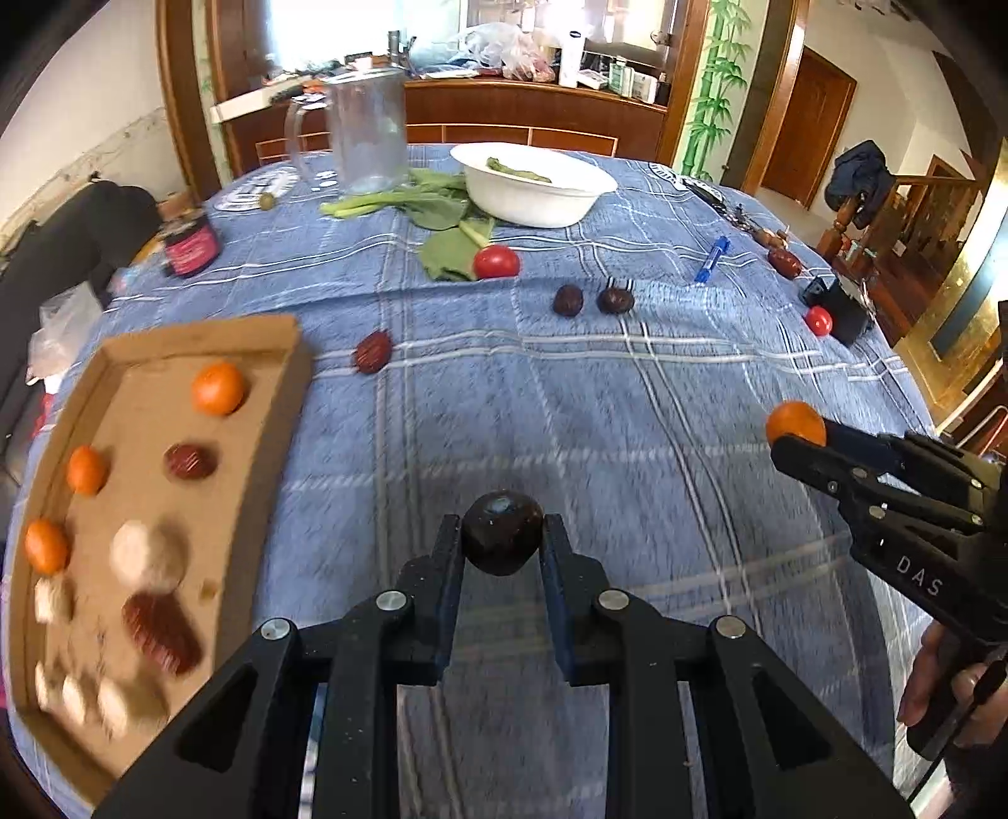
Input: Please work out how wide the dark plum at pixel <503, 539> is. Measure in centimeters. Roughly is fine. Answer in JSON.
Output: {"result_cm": 3}
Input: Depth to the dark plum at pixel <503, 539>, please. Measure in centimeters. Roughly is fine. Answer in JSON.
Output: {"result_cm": 11}
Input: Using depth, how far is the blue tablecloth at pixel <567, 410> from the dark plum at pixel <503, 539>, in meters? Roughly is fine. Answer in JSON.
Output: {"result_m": 0.11}
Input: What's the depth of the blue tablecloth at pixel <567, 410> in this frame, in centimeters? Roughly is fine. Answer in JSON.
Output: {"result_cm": 21}
